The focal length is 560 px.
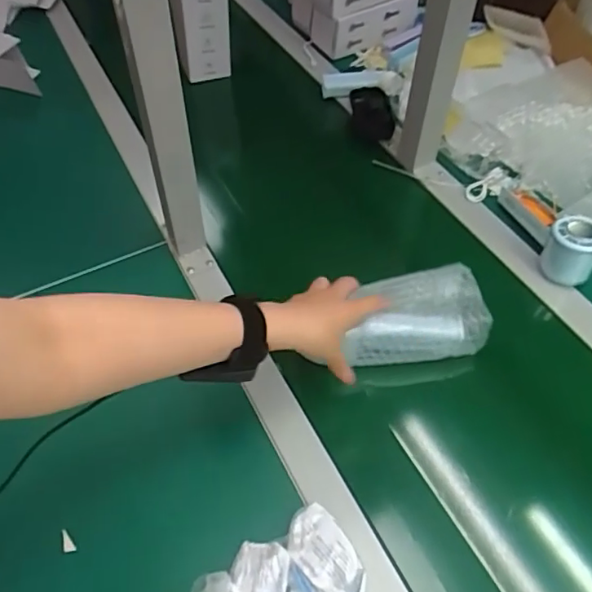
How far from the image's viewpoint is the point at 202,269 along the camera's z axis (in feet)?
2.218

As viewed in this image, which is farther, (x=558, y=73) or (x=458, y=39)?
(x=558, y=73)

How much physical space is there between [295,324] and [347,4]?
669mm

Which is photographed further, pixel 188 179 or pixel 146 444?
pixel 188 179

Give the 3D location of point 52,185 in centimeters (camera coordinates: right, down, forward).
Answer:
(-51.2, -23.2, 113.6)

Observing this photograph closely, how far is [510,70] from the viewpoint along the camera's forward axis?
0.913 metres

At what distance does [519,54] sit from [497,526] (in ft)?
2.552

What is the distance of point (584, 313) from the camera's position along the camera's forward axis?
2.148 feet

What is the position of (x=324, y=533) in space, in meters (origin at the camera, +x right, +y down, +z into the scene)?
(0.023, 0.199, 0.476)

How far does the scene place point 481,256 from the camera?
78.4 cm

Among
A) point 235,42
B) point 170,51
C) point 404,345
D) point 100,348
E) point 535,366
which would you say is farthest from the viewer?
point 235,42

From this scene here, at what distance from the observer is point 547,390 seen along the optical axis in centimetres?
89.0

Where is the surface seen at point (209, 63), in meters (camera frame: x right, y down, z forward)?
(-0.145, -0.391, 0.921)

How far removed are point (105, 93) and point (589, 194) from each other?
80.6 centimetres

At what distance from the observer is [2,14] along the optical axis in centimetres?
101.9

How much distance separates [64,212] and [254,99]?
0.499 meters

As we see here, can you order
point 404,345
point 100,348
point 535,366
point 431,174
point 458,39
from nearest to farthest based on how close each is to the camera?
1. point 100,348
2. point 404,345
3. point 458,39
4. point 431,174
5. point 535,366

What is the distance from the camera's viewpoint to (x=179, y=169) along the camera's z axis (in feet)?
2.023

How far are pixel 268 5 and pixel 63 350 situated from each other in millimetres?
1032

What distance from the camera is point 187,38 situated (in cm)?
88.2

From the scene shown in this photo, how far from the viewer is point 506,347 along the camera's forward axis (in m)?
0.884

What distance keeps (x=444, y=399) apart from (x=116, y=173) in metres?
0.748

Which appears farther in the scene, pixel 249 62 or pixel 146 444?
pixel 249 62
